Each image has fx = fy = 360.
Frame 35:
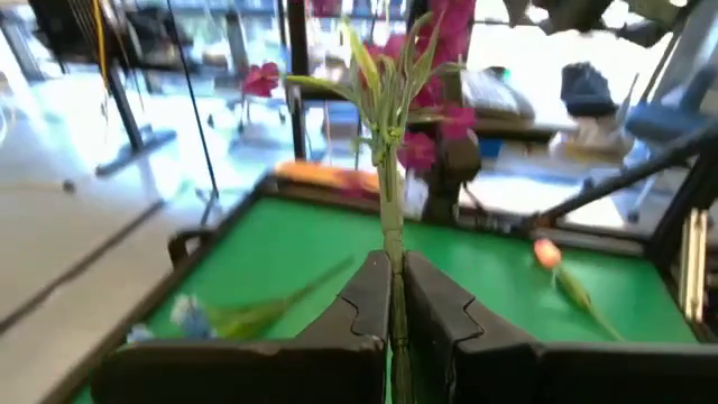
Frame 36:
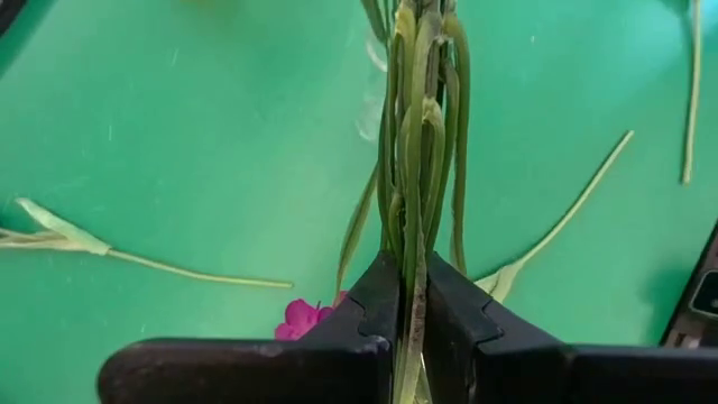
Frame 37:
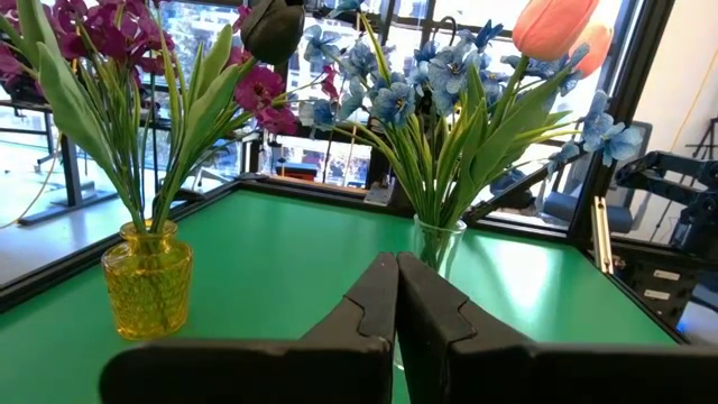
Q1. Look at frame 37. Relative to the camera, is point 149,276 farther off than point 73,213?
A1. nope

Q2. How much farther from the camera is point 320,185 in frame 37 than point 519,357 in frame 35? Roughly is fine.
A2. 82 centimeters

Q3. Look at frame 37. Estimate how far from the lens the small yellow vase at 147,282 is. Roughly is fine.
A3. roughly 31 centimeters

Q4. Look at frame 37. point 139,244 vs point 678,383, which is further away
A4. point 139,244

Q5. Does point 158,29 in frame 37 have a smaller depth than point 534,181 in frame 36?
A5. yep

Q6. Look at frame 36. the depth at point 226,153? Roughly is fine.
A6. roughly 36 centimeters

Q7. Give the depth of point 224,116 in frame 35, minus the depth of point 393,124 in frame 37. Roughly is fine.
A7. 312 centimeters

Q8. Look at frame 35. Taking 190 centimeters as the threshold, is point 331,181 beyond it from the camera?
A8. nope

